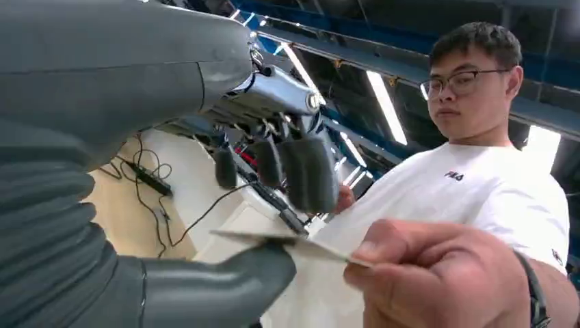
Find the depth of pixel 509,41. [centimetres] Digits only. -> 54.4
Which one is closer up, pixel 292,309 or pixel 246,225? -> pixel 246,225
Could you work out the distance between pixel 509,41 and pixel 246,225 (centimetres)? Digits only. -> 59.6
